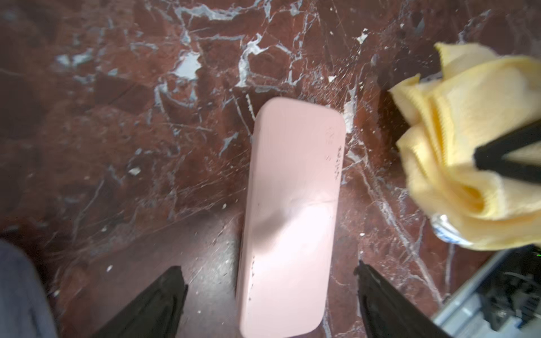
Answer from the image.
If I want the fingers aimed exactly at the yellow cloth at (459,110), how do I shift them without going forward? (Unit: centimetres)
13.4 centimetres right, 6.2 centimetres up
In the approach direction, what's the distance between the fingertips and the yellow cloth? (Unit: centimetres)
7.5 centimetres
